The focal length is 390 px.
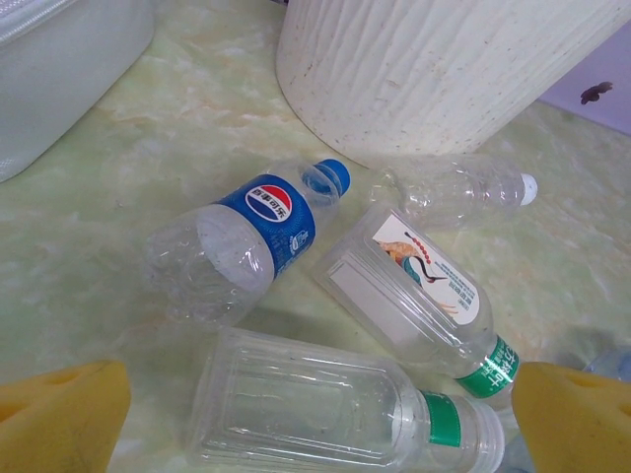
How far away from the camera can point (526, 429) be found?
90mm

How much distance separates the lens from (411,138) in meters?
0.301

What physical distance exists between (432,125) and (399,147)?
0.032 metres

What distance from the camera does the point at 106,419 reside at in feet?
0.282

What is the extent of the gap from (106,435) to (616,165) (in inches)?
25.69

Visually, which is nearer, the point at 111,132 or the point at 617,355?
the point at 111,132

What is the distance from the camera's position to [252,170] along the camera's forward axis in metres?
0.294

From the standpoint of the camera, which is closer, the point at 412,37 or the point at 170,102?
the point at 412,37

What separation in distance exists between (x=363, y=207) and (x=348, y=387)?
0.538 feet

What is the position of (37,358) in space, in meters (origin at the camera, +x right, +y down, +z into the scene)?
(-0.137, 0.060, 0.189)

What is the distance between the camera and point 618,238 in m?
0.435

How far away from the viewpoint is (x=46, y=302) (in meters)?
0.202

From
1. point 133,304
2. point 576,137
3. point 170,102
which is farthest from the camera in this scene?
point 576,137

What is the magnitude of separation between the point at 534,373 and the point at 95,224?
9.28 inches

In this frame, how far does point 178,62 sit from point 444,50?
214mm

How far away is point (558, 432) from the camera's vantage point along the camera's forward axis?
78 millimetres

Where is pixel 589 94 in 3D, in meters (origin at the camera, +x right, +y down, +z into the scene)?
(0.407, -0.212, 0.571)

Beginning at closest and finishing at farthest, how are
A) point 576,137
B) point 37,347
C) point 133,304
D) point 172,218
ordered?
point 37,347, point 133,304, point 172,218, point 576,137

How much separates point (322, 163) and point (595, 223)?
0.348m

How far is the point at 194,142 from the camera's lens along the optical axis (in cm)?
28.8

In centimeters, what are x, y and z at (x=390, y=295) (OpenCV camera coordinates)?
(4.3, 3.3, 22.0)

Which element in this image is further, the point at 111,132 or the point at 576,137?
the point at 576,137

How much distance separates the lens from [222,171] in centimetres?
28.4
